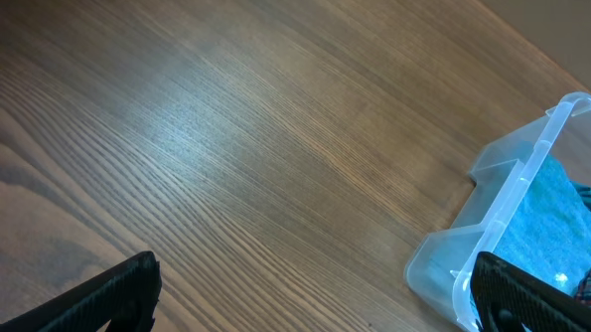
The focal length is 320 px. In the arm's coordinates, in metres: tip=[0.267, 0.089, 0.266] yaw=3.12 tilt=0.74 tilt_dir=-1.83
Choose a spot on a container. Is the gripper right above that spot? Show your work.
Container: pixel (579, 133)
Where the gripper would land: (263, 245)
Offset right in the picture ≈ 0.340 m
Offset up in the picture ≈ 0.123 m
Picture right, in the arm's axes = (cos(yaw), sin(yaw)) = (cos(3.12), sin(3.12)) = (-1.000, 0.022)
Picture up, in the arm's axes = (-sin(yaw), cos(yaw)) = (-0.022, -1.000)
Move = offset right × picture right + offset up × picture up = 0.340 × (-1.000, 0.022) + 0.123 × (-0.022, -1.000) = (-0.343, -0.116) m
Goal = tip + move = (0.267, 0.089) + (-0.343, -0.116) = (-0.076, -0.027) m
Length of the move = √((-0.343)² + (-0.116)²) = 0.362 m
Lined up (within 0.02 m)? 0.362 ≥ 0.02, so no
